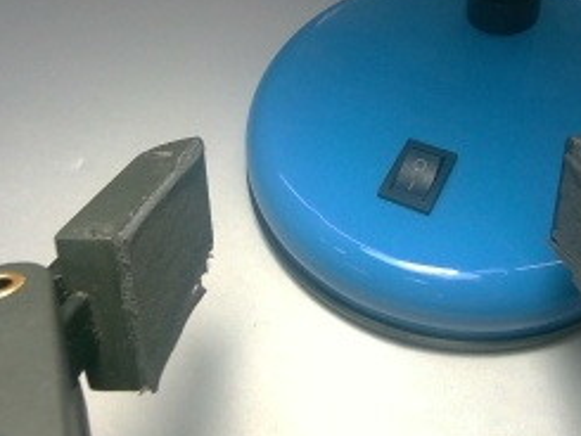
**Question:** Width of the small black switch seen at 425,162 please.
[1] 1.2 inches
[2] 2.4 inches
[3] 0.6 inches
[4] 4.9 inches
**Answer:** 3

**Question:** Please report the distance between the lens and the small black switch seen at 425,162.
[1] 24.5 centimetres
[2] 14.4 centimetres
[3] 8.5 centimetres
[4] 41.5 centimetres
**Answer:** 2

